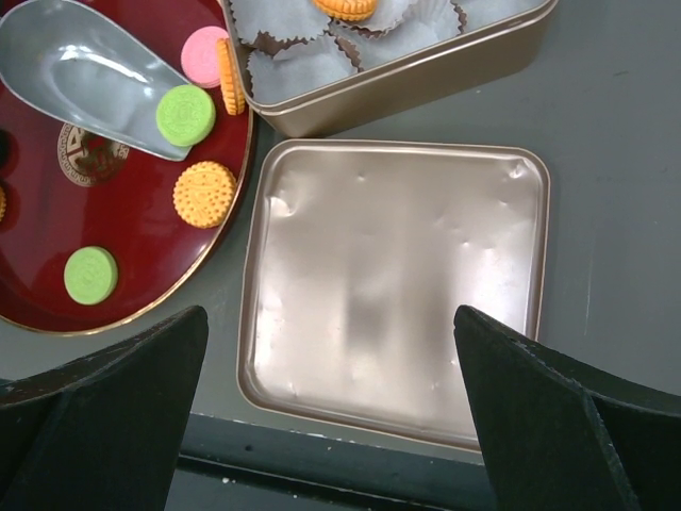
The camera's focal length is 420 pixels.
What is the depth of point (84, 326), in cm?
31.3
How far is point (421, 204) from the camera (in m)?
0.274
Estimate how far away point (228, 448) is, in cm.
31.0
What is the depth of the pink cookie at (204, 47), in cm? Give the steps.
Real span ≈ 4.4 cm
Edge pixels: (197, 84), (208, 27)
Span in pixels = √((208 − 197)² + (84 − 27)²) = 58 px
Depth = focal length × real span ÷ span in pixels = 420 × 4.4 ÷ 58 = 31.9 cm
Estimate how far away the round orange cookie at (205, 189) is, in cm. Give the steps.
Real span ≈ 4.7 cm
Edge pixels: (189, 223), (219, 164)
Span in pixels = √((219 − 189)² + (223 − 164)²) = 66 px
Depth = focal length × real span ÷ span in pixels = 420 × 4.7 ÷ 66 = 29.9 cm
